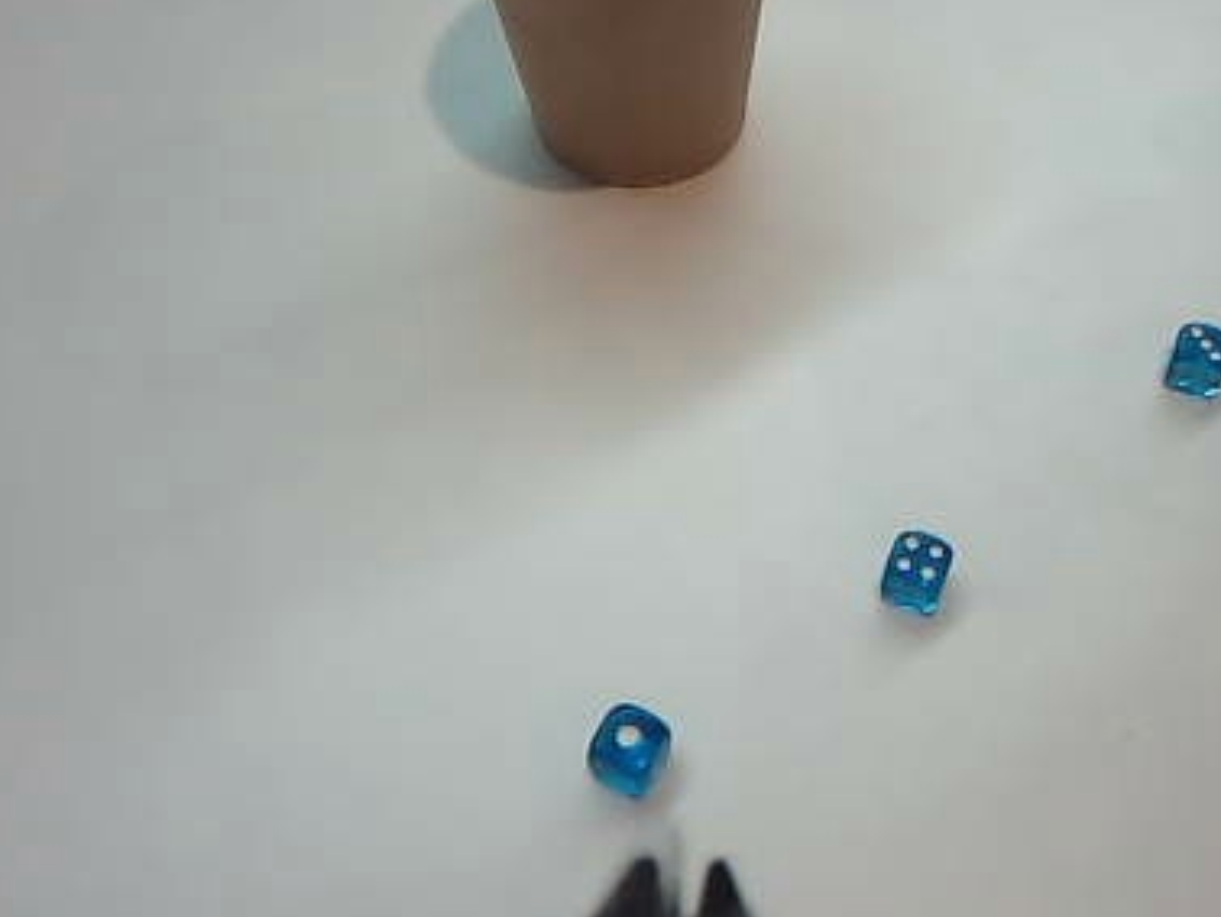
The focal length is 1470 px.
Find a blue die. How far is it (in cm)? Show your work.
Location: (629, 750)
Endpoints: (611, 784), (648, 712)
Size in pixels = √((648 - 611)² + (784 - 712)²) = 81 px
True size ≈ 1.3 cm
Depth = focal length × true size / size in pixels = 1470 × 1.3 / 81 = 23.6 cm
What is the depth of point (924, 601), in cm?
27.9
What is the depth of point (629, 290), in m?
0.329
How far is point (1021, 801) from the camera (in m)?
0.264
